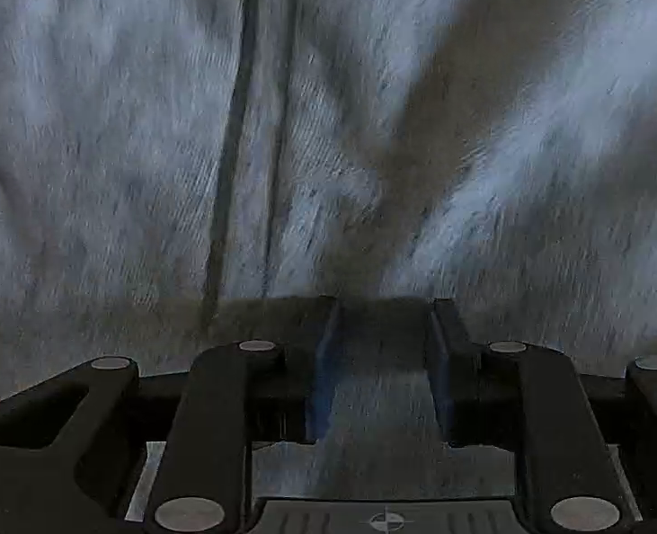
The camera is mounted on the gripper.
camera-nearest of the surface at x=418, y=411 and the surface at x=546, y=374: the surface at x=546, y=374
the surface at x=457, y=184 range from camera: 15cm
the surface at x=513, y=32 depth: 16cm
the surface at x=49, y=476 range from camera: 7cm
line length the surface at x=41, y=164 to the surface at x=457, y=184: 10cm
